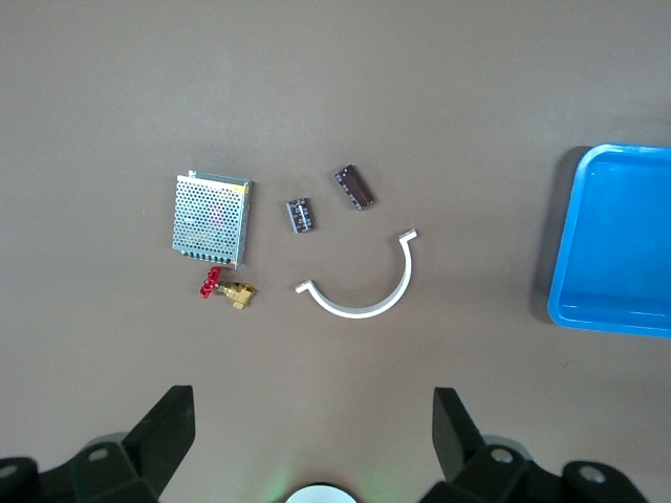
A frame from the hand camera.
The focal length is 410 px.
the spot at (653,65) observed depth = 21.2 inches
dist the spot at (276,106) to the spot at (501,202) = 14.0 inches
distance from the spot at (308,415) to the spot at (49,183) = 21.9 inches
deeper object, the spot at (501,202) vs the spot at (308,415) = The spot at (308,415)
closest between the spot at (49,183) and the spot at (454,439) = The spot at (454,439)
